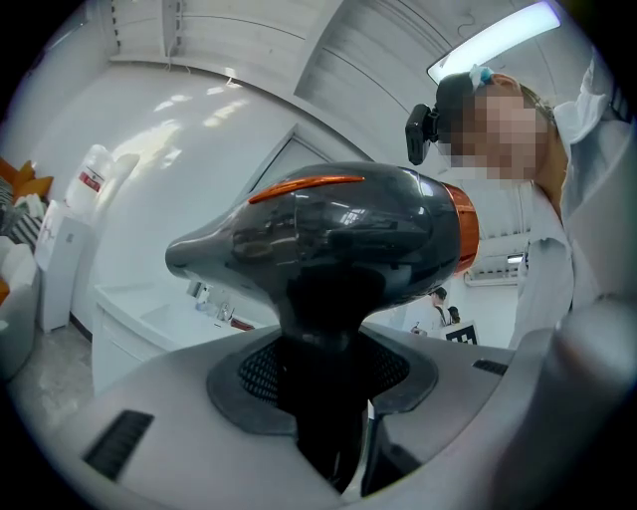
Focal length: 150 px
Query: What depth does the camera see the spot at pixel <298, 141> at? Answer in a sentence.
Result: The spot at pixel <298, 141> sits about 1.50 m away.
Query: Distance to the spot at pixel <340, 127> exceeds distance to the spot at pixel <206, 143> by how much? Answer in a sentence.
Result: It's 0.50 m farther away.
Query: The spot at pixel <340, 127> is how far from the spot at pixel <298, 141>? Tell me briefly.
Result: 0.51 m
Query: i need the depth for the spot at pixel <398, 159>
Tell me briefly.
Result: Roughly 1.60 m from the viewpoint.
Query: How far is the spot at pixel <398, 159> from the spot at pixel <376, 127>? Tell me briefly.
Result: 0.51 m
Query: Checking: how far is the spot at pixel <427, 156> from my camera right now? Tell me briefly.
Result: Maybe 1.47 m.
Query: What distance separates the spot at pixel <376, 127> from the camera? Answer in a sentence.
Result: It's roughly 1.32 m from the lens.
